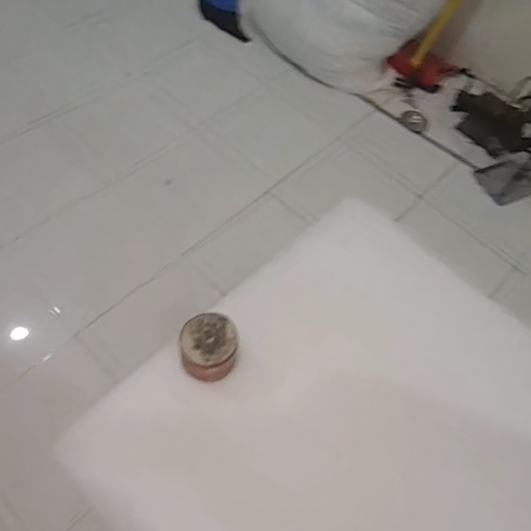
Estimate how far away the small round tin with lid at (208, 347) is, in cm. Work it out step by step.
Edges: (208, 312), (208, 382)
Real size ≈ 18.6 cm
Size in the image = 382 − 312 = 70 px
Focal length ≈ 490 px
Distance = focal length × real size ÷ size in the image = 490 × 18.6 ÷ 70 = 130.2 cm
